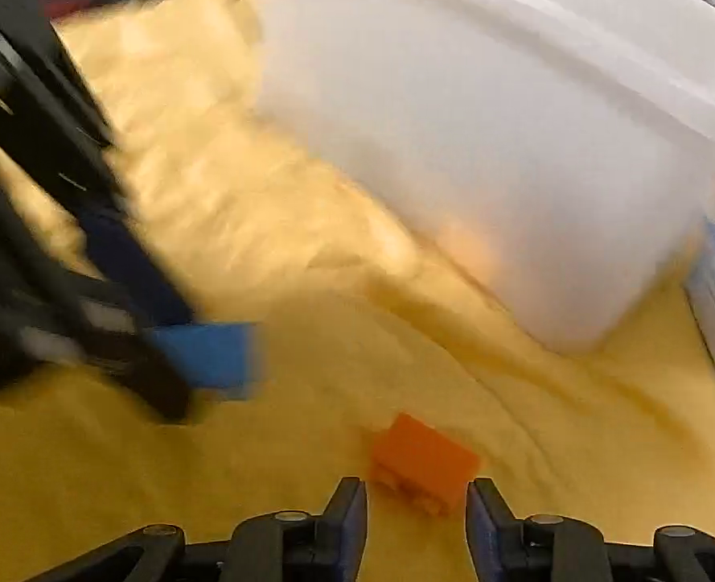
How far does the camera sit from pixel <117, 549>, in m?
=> 0.080 meters
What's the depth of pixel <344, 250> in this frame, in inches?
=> 10.7 inches
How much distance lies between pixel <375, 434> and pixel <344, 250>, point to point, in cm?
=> 9.5 centimeters
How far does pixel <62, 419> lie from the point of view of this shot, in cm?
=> 19.0 centimeters
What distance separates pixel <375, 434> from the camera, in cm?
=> 20.7 centimeters
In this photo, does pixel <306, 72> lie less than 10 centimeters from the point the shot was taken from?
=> nope
